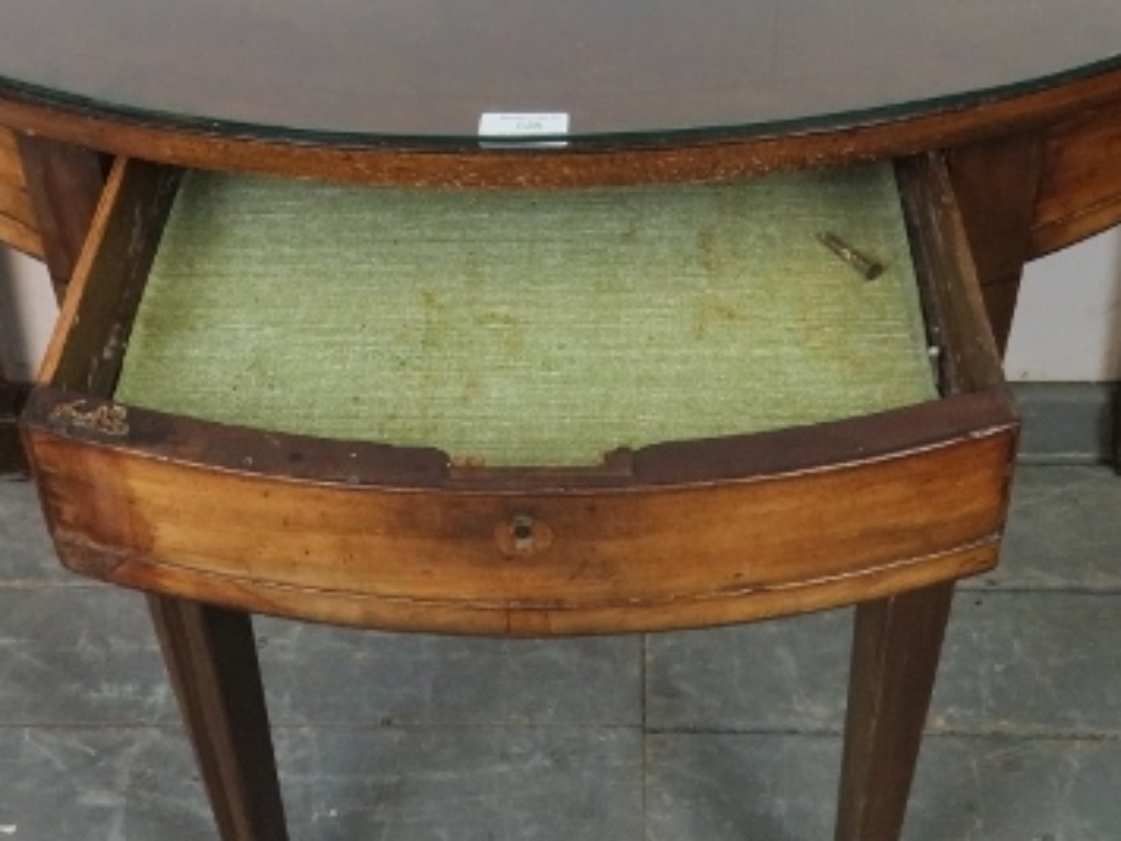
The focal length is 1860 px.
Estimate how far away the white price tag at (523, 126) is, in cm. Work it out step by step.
Endpoints: (477, 126), (569, 126)
Actual size: about 4.0 cm
Size in pixels = 569 - 477 = 92 px
Distance = focal length * actual size / size in pixels = 1860 * 4.0 / 92 = 80.9 cm
